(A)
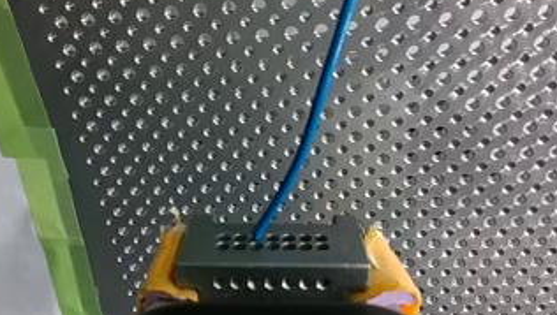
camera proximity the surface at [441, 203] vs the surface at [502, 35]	The surface at [502, 35].
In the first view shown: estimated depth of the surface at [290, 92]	15 in.
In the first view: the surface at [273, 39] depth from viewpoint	14 in.
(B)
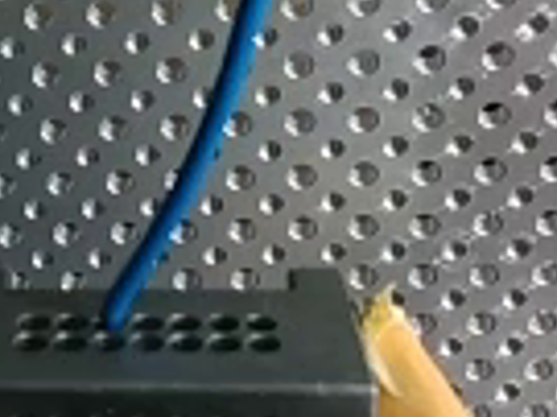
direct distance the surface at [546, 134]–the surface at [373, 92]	2 in.
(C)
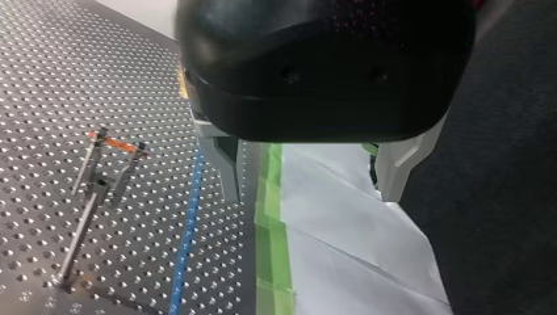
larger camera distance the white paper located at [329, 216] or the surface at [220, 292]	The white paper located at [329, 216].
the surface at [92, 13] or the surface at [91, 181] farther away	The surface at [92, 13].
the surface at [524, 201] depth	26 in.
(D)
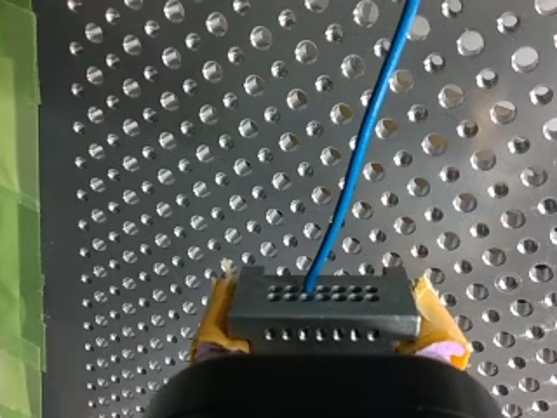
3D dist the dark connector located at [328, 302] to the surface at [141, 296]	9 in.
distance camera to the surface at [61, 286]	13 in.
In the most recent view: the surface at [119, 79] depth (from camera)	10 in.
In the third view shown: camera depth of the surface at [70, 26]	27 in.
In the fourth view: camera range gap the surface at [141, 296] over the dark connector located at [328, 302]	8 in.
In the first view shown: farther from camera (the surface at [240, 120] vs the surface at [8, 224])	The surface at [8, 224].
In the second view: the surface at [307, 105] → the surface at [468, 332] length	4 in.
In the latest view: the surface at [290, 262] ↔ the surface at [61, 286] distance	6 in.
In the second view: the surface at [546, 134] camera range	16 in.
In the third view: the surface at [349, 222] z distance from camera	27 in.
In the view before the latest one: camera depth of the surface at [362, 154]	39 in.
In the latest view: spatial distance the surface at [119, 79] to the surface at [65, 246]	5 in.
